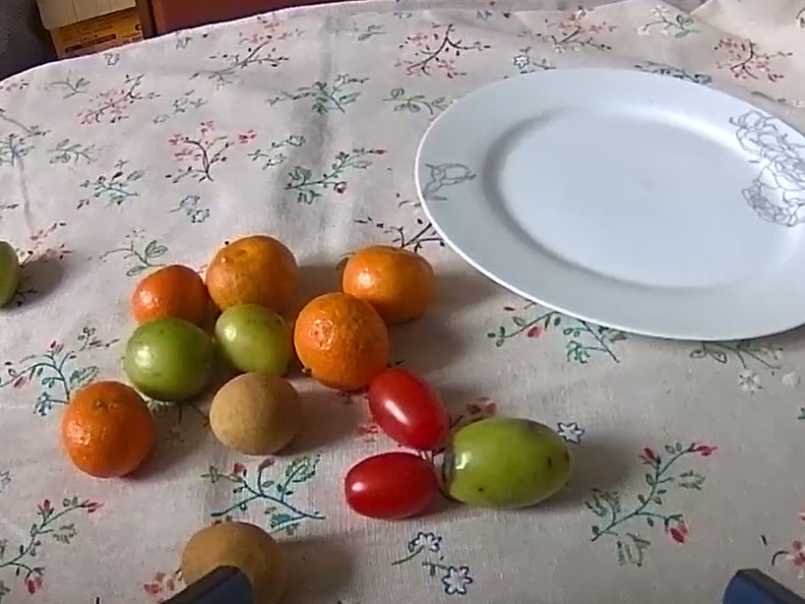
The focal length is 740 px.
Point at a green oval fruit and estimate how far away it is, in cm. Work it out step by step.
Location: (505, 462)
Edges: (448, 458), (570, 468)
Size in pixels = √((570 - 448)² + (468 - 458)²) = 122 px
Real size ≈ 3.5 cm
Depth = focal length × real size / size in pixels = 740 × 3.5 / 122 = 21.2 cm
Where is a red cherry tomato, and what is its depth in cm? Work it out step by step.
Location: (406, 409)
Edges: (386, 433), (431, 388)
Size in pixels = √((431 - 386)² + (433 - 388)²) = 64 px
Real size ≈ 2.0 cm
Depth = focal length × real size / size in pixels = 740 × 2.0 / 64 = 23.1 cm
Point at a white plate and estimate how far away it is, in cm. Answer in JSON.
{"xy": [652, 205], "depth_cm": 31.5}
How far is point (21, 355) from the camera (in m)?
0.258
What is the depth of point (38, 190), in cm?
33.4
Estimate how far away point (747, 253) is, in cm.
29.5
